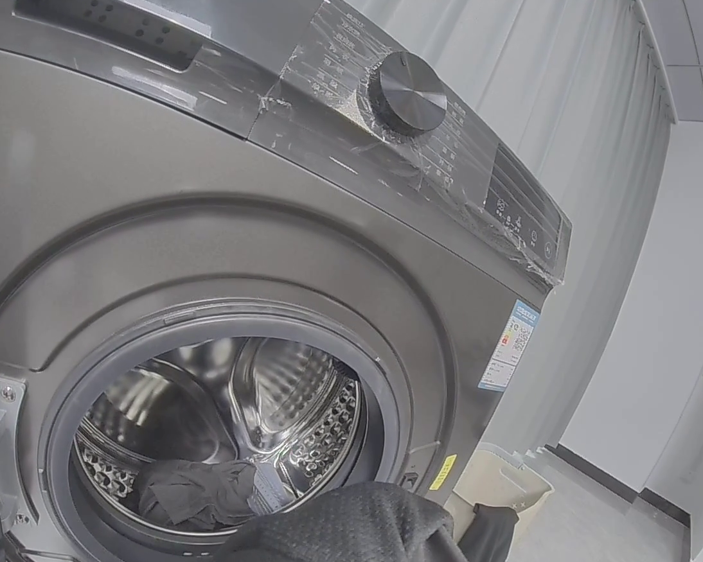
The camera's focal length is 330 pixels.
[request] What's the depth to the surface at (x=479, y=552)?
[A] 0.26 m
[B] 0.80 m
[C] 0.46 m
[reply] C
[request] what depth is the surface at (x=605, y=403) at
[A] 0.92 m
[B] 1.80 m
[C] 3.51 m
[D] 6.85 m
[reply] B
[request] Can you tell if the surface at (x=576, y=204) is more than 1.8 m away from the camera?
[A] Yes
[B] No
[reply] B
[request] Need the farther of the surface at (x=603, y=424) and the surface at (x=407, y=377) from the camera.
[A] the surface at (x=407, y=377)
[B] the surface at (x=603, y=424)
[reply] B
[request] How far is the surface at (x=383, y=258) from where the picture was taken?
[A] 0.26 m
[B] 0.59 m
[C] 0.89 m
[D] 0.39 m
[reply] A
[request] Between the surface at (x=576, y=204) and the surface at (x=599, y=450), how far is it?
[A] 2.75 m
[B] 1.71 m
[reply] B
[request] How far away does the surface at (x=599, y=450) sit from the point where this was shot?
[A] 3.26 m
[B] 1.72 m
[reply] B
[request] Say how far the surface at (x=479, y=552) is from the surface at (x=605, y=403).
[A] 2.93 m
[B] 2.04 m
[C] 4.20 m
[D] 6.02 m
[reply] B
